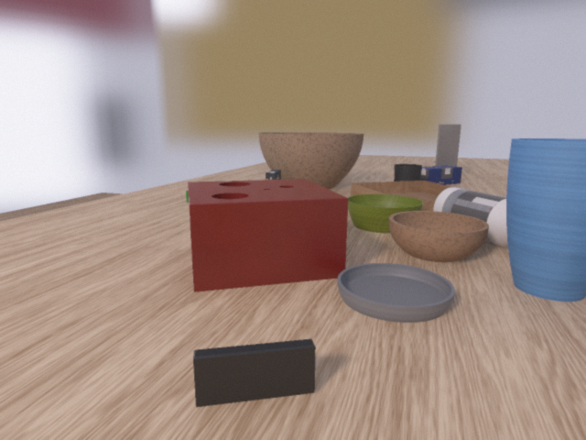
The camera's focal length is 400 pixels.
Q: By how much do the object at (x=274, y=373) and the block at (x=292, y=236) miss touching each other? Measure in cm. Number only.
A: 13
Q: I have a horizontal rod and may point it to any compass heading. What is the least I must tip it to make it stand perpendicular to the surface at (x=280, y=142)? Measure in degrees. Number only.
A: 7
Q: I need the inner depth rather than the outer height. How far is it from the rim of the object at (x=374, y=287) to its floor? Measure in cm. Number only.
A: 1
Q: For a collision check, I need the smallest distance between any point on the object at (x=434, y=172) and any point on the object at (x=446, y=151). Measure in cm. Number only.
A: 3
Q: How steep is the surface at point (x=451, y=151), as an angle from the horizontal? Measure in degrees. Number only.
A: 90
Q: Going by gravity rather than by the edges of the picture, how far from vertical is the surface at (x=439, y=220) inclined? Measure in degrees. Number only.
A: 10
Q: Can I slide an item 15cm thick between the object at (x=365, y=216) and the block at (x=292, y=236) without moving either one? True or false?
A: False.
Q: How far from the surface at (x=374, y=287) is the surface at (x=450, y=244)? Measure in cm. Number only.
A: 10
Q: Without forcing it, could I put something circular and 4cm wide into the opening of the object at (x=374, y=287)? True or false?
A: True.
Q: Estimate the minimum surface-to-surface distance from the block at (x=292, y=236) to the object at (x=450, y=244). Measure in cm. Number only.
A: 7
